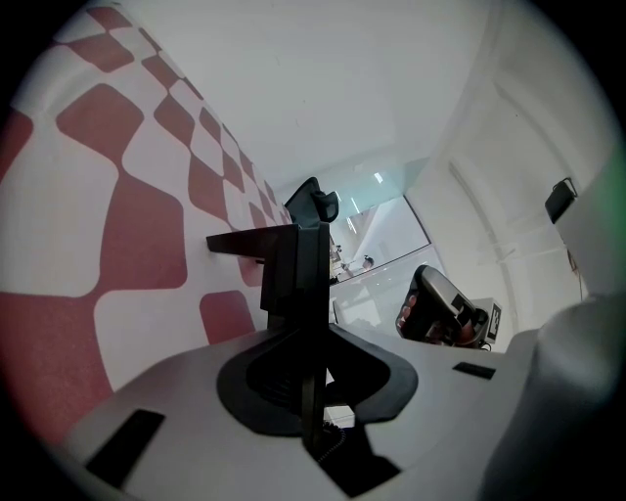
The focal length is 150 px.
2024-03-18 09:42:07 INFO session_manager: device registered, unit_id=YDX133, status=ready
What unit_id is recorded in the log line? The recorded unit_id is YDX133.
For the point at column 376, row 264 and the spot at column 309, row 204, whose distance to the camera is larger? The point at column 376, row 264.
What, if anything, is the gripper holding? The gripper does not appear to be holding any distinct object.
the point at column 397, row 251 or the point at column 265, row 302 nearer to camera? The point at column 265, row 302.
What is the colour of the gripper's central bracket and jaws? The gripper's central bracket and jaws are black.
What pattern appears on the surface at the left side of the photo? The surface at the left bears a checkered pattern with rounded corners.
